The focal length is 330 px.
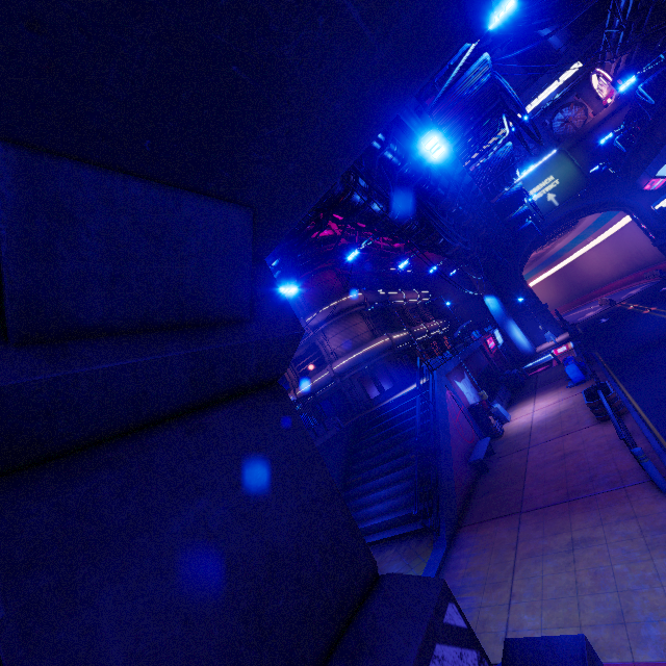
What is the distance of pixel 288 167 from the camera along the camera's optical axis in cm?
261

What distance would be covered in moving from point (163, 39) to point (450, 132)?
47.2 feet

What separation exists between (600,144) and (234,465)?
5014cm

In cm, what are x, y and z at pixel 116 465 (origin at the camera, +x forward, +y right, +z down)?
(192, -125, 77)

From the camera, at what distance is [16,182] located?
5.21 ft

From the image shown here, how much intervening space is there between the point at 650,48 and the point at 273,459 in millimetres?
57596

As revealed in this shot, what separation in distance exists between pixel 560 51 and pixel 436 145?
52385mm

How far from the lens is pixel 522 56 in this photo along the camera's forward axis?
51406 millimetres

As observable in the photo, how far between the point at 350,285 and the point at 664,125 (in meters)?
26.0

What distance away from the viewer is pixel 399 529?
520 inches

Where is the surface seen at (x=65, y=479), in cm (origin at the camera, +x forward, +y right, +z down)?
(173, -140, 76)

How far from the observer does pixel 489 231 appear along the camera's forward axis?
2642 centimetres

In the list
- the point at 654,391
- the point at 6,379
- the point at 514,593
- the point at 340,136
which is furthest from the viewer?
the point at 654,391

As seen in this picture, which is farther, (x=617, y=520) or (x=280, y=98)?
(x=617, y=520)

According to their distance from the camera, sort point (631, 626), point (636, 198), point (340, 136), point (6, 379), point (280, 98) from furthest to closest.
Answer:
point (636, 198), point (631, 626), point (340, 136), point (280, 98), point (6, 379)

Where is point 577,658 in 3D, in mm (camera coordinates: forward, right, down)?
(2750, 2015, 2686)

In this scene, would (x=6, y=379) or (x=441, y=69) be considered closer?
(x=6, y=379)

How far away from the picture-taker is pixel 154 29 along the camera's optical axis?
1.46 meters

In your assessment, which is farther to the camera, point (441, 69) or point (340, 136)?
point (441, 69)

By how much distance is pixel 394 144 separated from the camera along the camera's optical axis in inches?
396

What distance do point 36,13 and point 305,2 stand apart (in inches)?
45.3

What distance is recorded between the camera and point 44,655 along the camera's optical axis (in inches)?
54.7

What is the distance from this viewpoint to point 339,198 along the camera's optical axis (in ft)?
30.0
